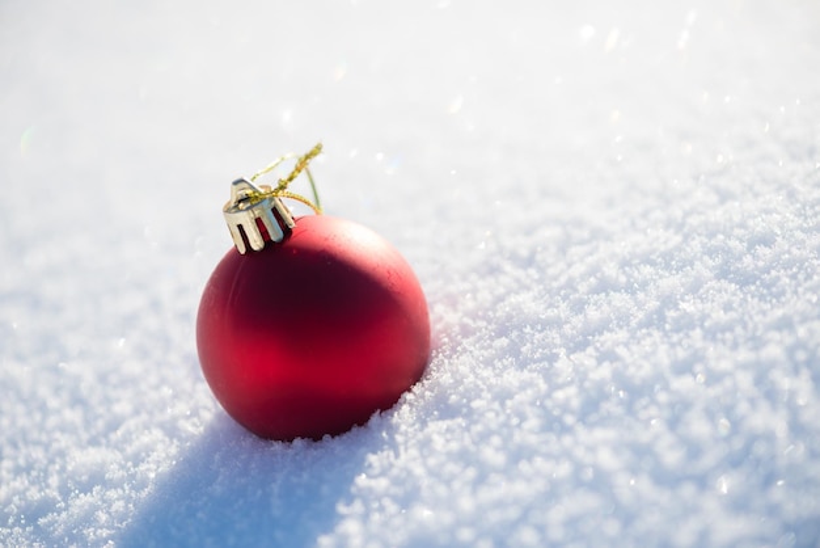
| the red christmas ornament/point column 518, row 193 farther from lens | point column 518, row 193 |
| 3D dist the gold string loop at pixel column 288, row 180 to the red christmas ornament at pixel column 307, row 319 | 0.038 metres |
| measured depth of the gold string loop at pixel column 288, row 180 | 0.311 metres |
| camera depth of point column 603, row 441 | 0.295 metres |
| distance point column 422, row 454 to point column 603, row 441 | 0.046 metres |
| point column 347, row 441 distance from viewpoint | 0.315 metres |
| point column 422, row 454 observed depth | 0.309 metres |
